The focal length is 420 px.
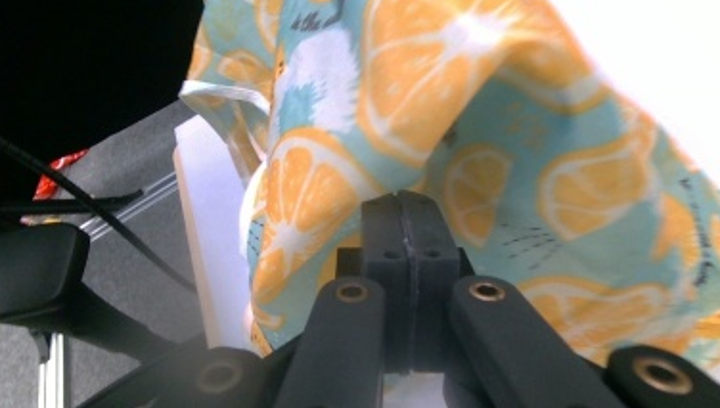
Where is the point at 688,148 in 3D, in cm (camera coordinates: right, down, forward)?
(24.5, -4.2, 30.9)

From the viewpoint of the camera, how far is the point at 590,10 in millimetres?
397

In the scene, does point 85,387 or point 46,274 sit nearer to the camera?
point 46,274

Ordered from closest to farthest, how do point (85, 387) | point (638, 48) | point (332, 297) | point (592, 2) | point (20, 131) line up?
1. point (332, 297)
2. point (638, 48)
3. point (592, 2)
4. point (85, 387)
5. point (20, 131)

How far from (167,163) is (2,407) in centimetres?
85.5

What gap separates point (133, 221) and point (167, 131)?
373mm

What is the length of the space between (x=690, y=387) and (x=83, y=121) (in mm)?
1625

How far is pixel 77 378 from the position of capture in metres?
1.179

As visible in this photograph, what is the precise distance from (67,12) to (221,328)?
1.099 meters

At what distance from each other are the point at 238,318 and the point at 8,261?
0.832ft

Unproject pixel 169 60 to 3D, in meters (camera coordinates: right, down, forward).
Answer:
(-0.581, -0.438, 1.260)

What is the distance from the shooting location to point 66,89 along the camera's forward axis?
1221 millimetres

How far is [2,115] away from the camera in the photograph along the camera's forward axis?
1.214 m

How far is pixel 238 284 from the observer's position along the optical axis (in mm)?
369

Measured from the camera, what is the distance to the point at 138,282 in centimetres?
127.0

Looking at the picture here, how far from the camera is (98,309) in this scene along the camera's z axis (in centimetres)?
49.4

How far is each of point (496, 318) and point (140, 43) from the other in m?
1.380

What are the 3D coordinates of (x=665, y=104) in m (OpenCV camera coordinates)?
(0.244, -0.080, 0.330)

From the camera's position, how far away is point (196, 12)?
1158mm

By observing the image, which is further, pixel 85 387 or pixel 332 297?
pixel 85 387

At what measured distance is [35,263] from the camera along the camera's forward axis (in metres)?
0.399

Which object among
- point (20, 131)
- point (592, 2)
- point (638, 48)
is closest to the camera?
point (638, 48)
